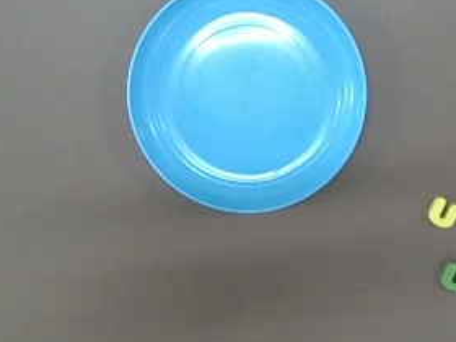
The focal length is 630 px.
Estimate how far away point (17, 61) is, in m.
0.54
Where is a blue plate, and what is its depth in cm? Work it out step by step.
Position in the image: (245, 77)
Edge pixels: (127, 93), (365, 93)
Span in pixels = 365 − 127 = 238 px
Real span ≈ 19.6 cm
Depth = focal length × real span ÷ span in pixels = 630 × 19.6 ÷ 238 = 51.9 cm
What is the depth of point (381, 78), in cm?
54.3
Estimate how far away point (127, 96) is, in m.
0.52
